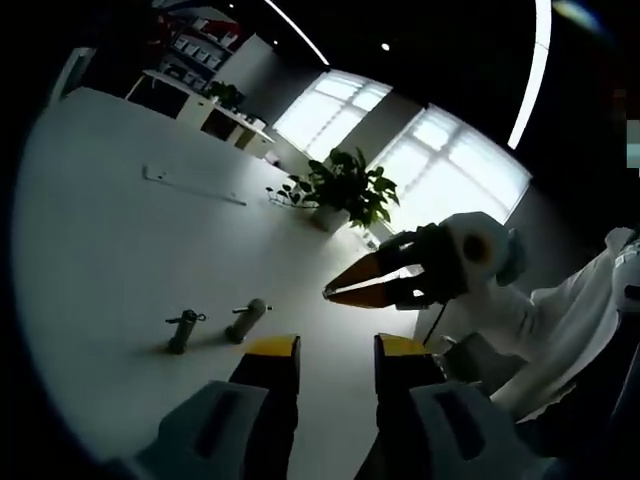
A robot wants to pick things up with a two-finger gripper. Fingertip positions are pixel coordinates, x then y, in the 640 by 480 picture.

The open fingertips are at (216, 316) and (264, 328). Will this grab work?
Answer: No

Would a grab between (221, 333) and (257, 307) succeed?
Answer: Yes

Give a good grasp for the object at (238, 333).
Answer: [[217, 318], [262, 320]]

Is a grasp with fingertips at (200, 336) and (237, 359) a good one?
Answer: No

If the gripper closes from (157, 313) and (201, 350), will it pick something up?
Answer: Yes

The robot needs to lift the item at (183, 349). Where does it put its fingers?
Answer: [[161, 317], [198, 344]]

